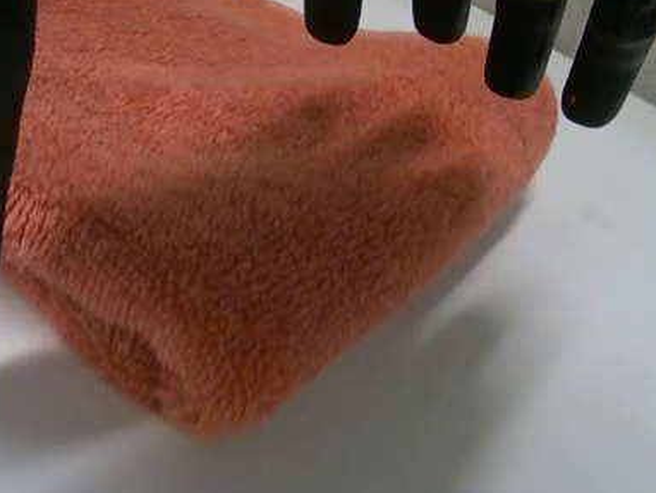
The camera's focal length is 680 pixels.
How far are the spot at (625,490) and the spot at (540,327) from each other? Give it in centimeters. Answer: roughly 8.0 centimeters
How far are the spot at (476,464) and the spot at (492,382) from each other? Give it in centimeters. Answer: roughly 4.2 centimeters
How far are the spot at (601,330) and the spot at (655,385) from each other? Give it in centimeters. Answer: roughly 3.4 centimeters
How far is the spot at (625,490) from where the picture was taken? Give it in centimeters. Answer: 26.2 centimeters from the camera.
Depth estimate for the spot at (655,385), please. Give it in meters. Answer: I'd say 0.308 meters.
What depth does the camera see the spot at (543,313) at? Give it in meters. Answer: Estimated at 0.323 meters.
